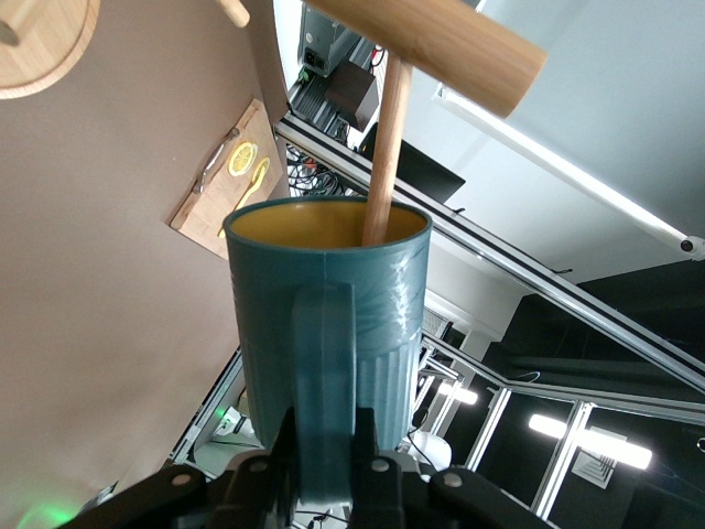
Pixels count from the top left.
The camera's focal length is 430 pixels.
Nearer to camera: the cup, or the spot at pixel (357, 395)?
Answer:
Checking the cup against the spot at pixel (357, 395), the one with less depth is the cup.
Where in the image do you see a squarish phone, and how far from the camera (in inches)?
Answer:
I can't spot any squarish phone.
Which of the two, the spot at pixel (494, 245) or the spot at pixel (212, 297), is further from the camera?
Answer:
Given the spot at pixel (494, 245) and the spot at pixel (212, 297), the farther one from the lens is the spot at pixel (212, 297).
